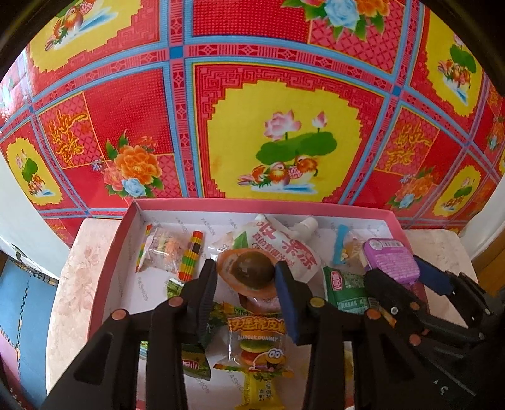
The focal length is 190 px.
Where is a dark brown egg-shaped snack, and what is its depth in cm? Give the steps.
Pixel: (253, 269)
Opposite edges: (237, 257), (271, 281)
Size in the image = sqrt((271 - 237)^2 + (281 - 257)^2) = 42 px
Real size ≈ 2.6 cm
Distance = focal length * real size / size in the image = 190 * 2.6 / 42 = 11.8 cm
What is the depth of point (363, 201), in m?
0.172
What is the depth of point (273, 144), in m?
0.128
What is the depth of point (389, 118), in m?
0.100
